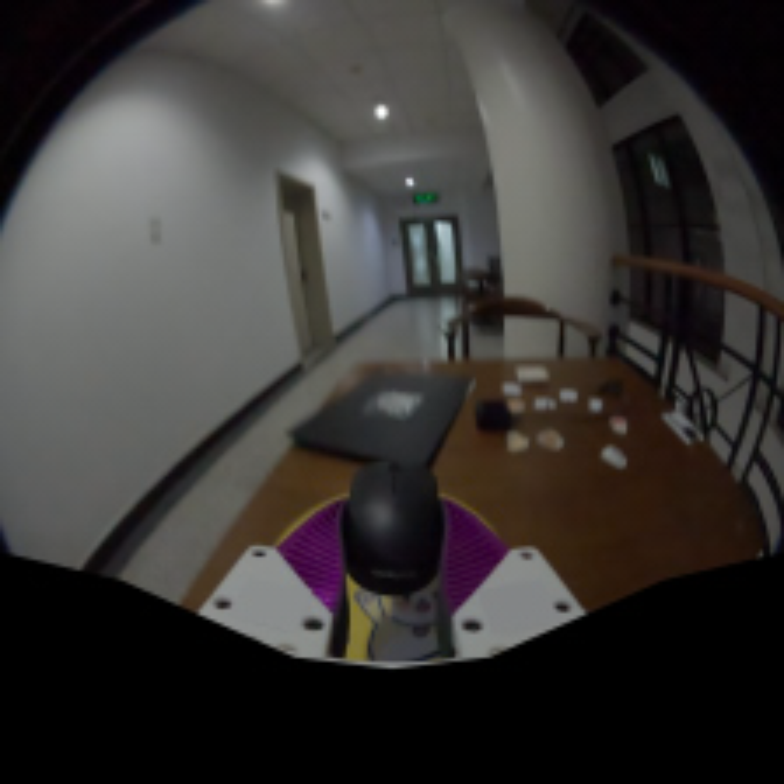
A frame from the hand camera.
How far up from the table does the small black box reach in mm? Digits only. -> 36
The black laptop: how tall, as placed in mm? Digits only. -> 16
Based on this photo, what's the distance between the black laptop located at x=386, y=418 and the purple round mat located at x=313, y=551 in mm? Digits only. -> 393
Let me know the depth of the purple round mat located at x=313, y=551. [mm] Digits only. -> 97
